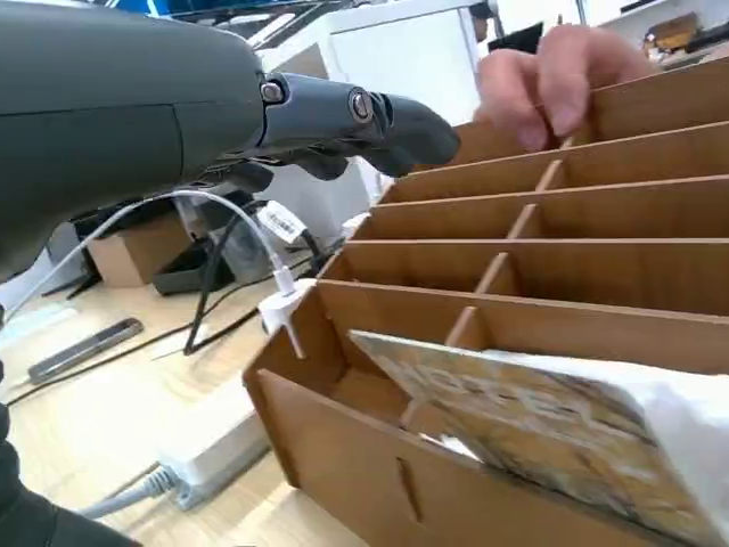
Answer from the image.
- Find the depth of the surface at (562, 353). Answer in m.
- Depth: 0.148 metres.
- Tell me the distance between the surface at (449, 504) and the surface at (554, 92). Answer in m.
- Best guess: 0.161 metres.
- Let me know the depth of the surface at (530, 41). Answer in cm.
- The surface at (530, 41) sits about 247.3 centimetres away.
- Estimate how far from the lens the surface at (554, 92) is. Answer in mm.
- It's 201 millimetres away.
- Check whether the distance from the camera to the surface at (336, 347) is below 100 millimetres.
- no
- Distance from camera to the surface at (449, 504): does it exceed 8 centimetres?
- yes
